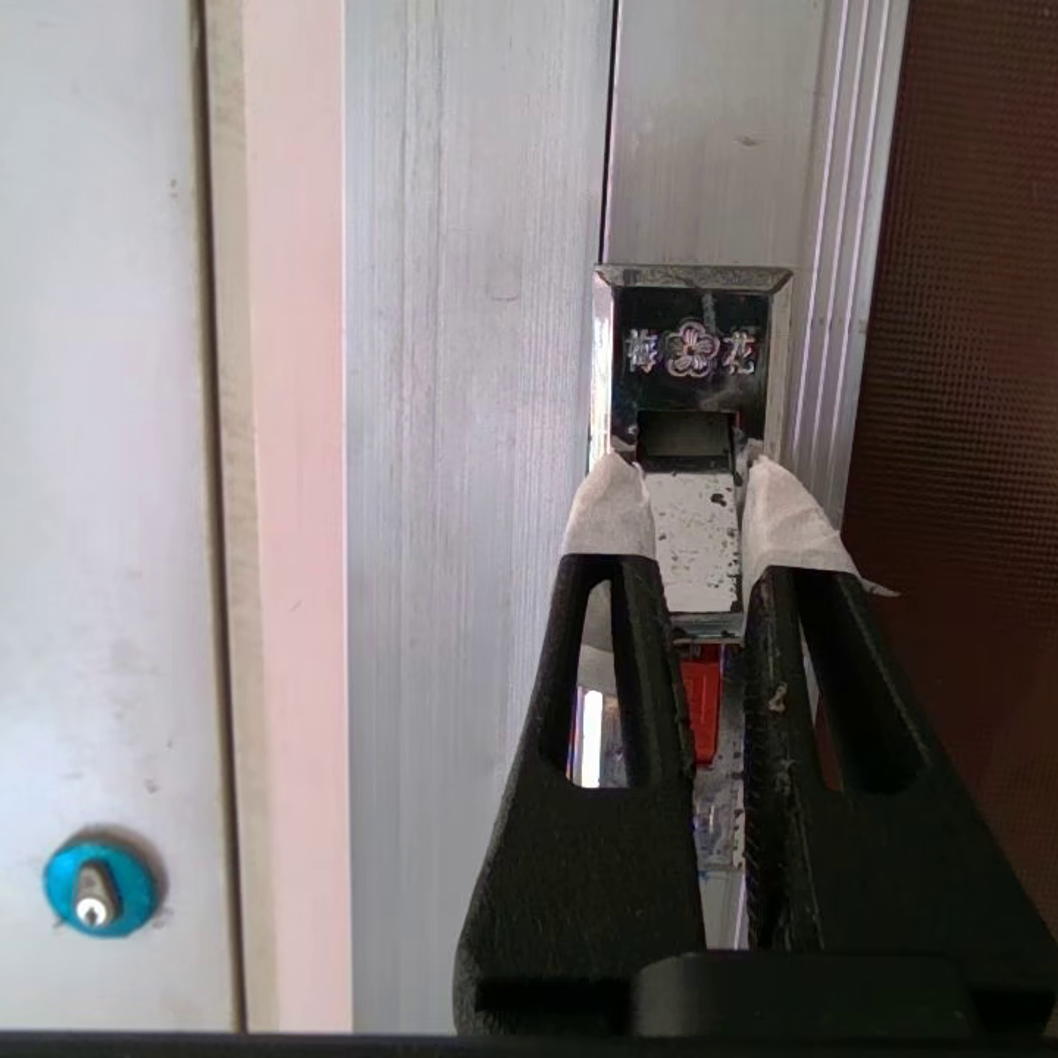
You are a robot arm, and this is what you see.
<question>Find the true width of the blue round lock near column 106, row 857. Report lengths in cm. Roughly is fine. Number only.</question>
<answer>3</answer>
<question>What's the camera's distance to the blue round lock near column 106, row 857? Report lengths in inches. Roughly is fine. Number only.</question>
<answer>10</answer>
